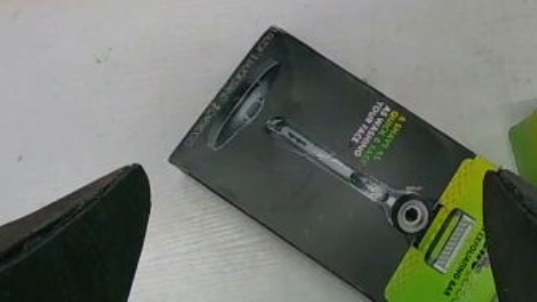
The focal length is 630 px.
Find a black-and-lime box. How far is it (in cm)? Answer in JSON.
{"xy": [298, 143], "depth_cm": 33.9}
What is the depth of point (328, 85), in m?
0.349
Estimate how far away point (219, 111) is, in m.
0.340
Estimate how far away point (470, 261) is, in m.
0.329
